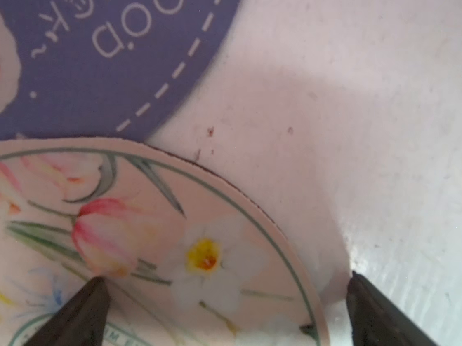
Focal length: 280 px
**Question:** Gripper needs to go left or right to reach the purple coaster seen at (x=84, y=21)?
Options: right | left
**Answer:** left

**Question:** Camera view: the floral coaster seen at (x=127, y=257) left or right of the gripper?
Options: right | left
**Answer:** left

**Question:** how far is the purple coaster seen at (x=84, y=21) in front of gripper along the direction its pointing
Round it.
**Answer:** 1 inch.

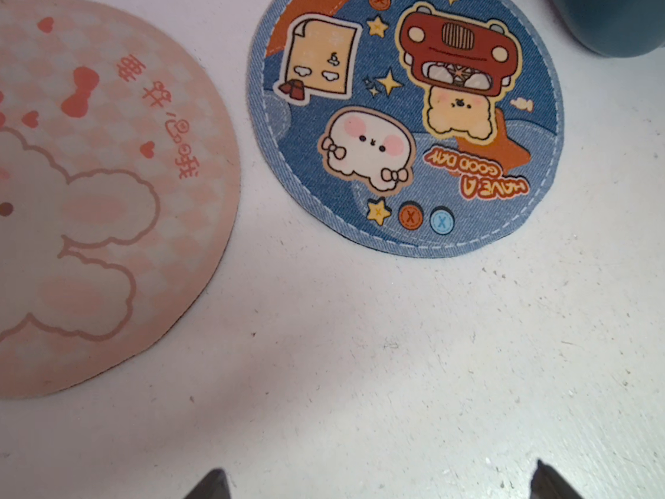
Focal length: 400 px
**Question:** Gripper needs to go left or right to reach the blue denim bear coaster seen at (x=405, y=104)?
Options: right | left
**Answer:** right

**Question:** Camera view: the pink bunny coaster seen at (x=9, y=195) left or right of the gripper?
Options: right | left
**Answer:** left

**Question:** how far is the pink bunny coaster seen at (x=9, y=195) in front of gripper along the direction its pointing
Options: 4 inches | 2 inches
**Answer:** 4 inches

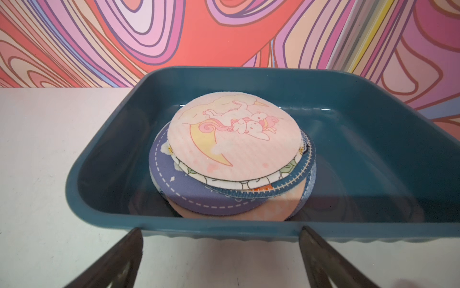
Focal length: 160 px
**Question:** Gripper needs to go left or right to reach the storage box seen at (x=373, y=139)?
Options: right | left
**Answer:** right

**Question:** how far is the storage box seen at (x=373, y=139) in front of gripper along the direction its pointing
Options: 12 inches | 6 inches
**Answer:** 6 inches

